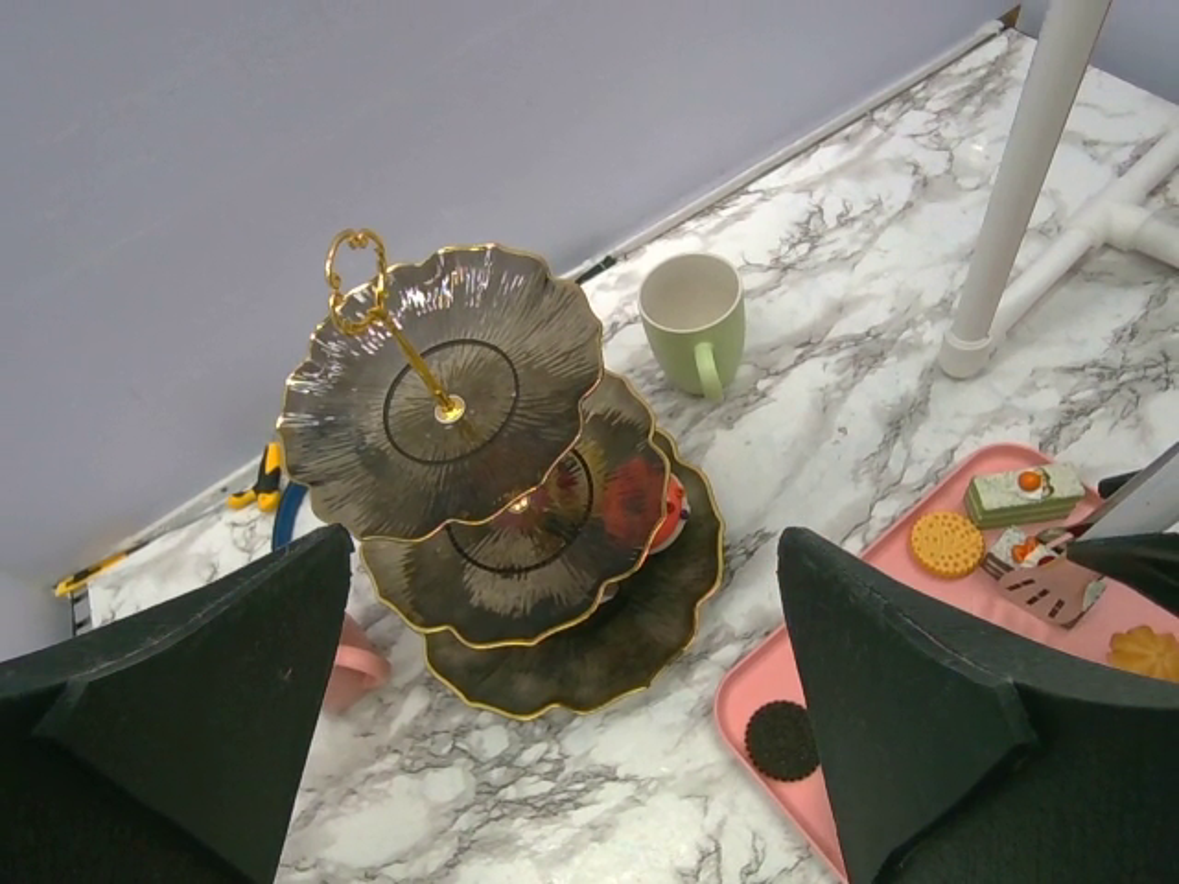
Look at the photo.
Is the 2 in finger gap too small to fit the green mug seen at [693, 295]?
Answer:
yes
Which way across the photo must the pink mug seen at [361, 671] be dragged so that it reaches the green mug seen at [693, 295]? Answer right or left.
Answer:
right
To place the yellow pastry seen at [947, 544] at the green mug seen at [693, 295], which direction across the image would it travel, left or right?
Answer:
left
